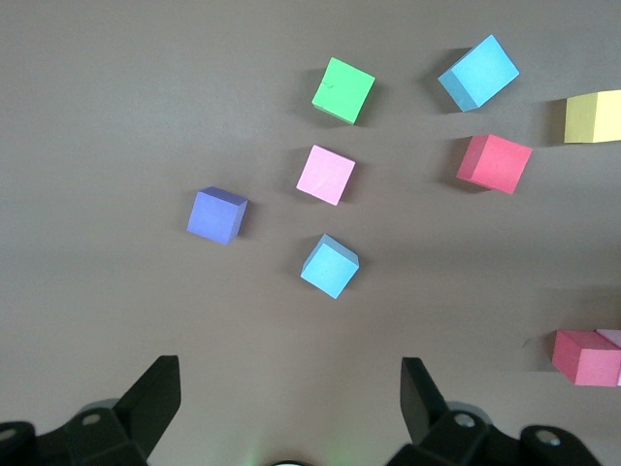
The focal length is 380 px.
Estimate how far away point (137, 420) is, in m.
0.117
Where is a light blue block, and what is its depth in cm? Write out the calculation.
Pixel: (331, 266)
Edge pixels: (310, 253), (349, 279)
Size in the image = √((349 − 310)² + (279 − 253)²) = 47 px
True size ≈ 6.5 cm
Distance from the camera = focal length × true size / size in the image = 380 × 6.5 / 47 = 52.6 cm
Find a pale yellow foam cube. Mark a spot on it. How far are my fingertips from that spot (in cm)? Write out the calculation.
Where the fingertips would meet: pixel (289, 379), depth ≈ 16.4 cm
Pale yellow foam cube: pixel (594, 114), depth ≈ 46.2 cm
Forward = object depth − fingertip depth = 46.2 − 16.4 = 29.8 cm
Right of the fingertips ≈ 35.8 cm
Down from the fingertips ≈ -21.5 cm
Distance = √(forward² + right² + down²) = √(29.8² + 35.8² + (-21.5)²) = 51.3 cm
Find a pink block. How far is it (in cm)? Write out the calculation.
Pixel: (495, 160)
Edge pixels: (466, 152), (521, 172)
Size in the image = √((521 − 466)² + (172 − 152)²) = 59 px
True size ≈ 7.6 cm
Distance from the camera = focal length × true size / size in the image = 380 × 7.6 / 59 = 48.9 cm
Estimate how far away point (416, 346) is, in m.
0.613
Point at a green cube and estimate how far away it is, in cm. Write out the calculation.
Pixel: (343, 89)
Edge pixels: (331, 114), (353, 67)
Size in the image = √((353 − 331)² + (114 − 67)²) = 52 px
True size ≈ 6.2 cm
Distance from the camera = focal length × true size / size in the image = 380 × 6.2 / 52 = 45.3 cm
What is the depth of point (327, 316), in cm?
60.8
